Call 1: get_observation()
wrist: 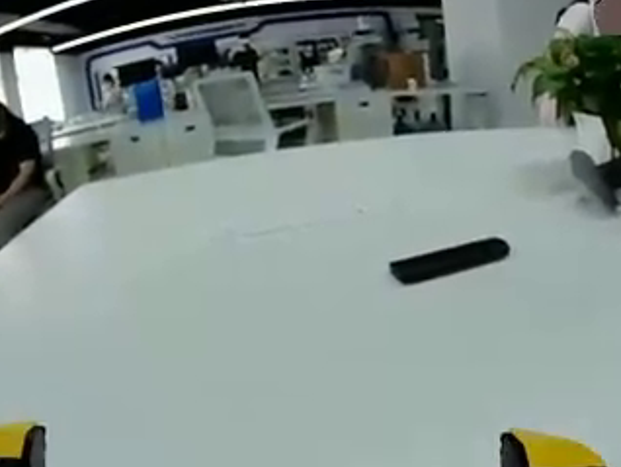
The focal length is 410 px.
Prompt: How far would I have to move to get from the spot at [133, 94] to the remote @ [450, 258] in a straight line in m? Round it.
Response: 3.4

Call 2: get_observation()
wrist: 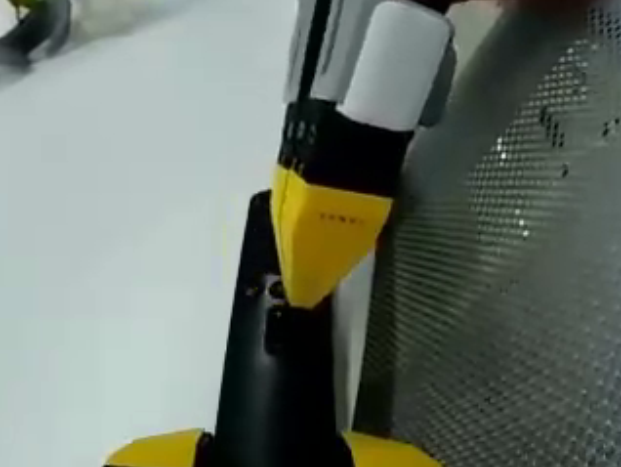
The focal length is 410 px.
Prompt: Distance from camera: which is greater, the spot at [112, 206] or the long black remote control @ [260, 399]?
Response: spot at [112, 206]

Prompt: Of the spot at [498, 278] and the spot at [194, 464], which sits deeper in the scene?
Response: spot at [498, 278]

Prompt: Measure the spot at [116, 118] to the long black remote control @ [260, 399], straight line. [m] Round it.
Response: 0.3

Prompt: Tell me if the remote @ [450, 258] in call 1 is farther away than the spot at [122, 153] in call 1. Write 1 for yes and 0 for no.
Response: 0

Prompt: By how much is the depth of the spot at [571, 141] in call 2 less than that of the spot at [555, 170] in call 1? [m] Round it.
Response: 0.6

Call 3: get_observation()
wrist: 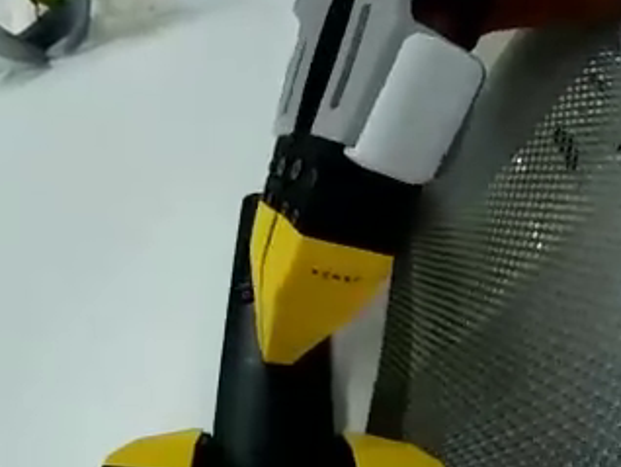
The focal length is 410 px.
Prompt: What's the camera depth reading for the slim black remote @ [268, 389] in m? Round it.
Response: 0.1

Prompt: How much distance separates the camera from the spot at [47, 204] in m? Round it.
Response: 0.2

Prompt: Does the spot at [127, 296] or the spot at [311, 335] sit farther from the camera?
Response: spot at [127, 296]

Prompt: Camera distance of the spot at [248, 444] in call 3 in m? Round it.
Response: 0.1

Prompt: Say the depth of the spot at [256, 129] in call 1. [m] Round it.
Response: 2.2

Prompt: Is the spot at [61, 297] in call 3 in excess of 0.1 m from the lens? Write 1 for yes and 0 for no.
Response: 1

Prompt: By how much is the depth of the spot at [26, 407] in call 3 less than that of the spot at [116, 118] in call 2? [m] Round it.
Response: 0.2

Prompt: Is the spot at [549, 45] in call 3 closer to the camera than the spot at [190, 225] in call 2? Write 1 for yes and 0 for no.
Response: 1

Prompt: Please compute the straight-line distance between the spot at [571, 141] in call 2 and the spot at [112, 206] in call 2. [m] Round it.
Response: 0.2

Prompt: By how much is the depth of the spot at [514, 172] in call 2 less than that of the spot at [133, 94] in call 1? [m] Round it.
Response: 3.0

